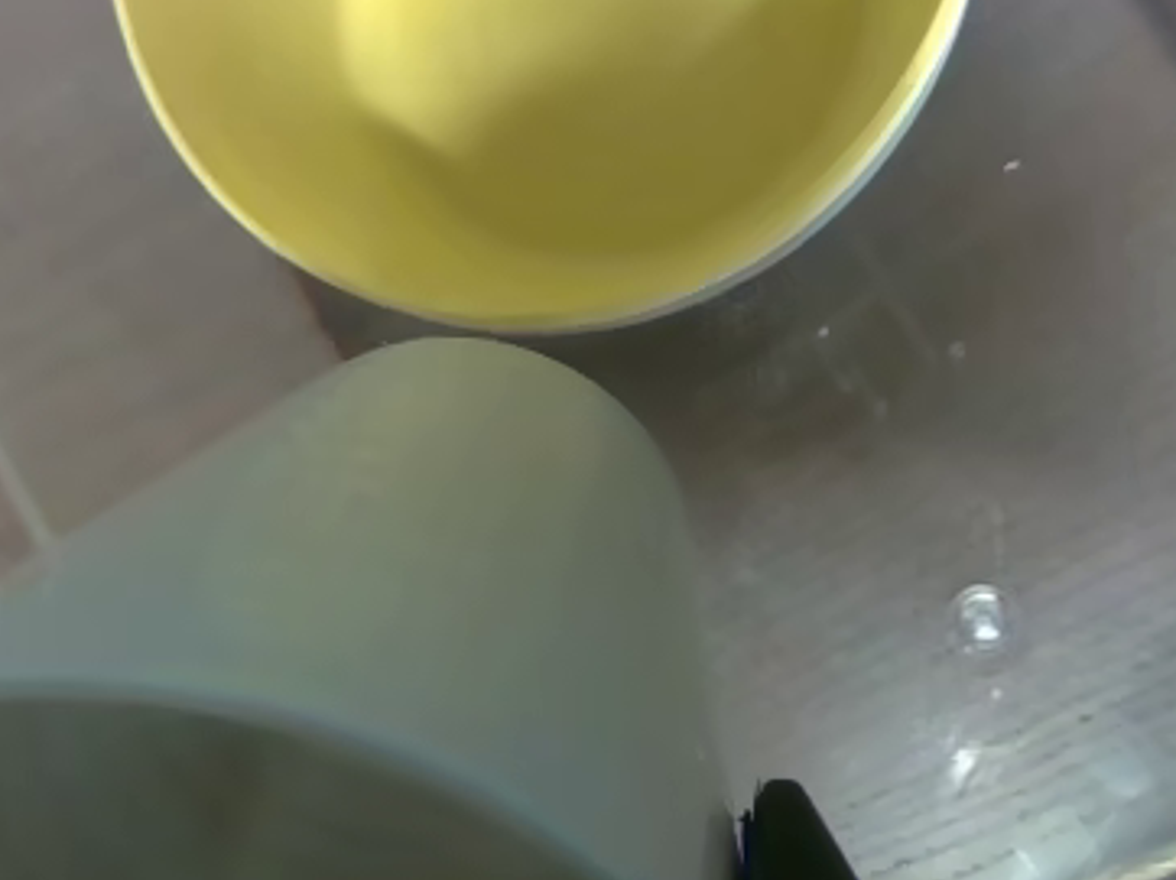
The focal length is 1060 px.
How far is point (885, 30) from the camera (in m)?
0.15
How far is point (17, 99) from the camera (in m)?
0.22
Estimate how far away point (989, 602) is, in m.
0.19
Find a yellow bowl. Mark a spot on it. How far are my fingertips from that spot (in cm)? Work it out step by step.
Where the fingertips would meet: pixel (695, 837), depth ~ 9.5 cm
Yellow bowl: pixel (527, 89), depth ~ 18.5 cm
Forward = object depth - fingertip depth = 18.5 - 9.5 = 9.0 cm
Right of the fingertips ~ -3.0 cm
Down from the fingertips ~ -10.0 cm
Total distance = sqrt(forward**2 + right**2 + down**2) = sqrt(9.0**2 + (-3.0)**2 + (-10.0)**2) = 13.8 cm
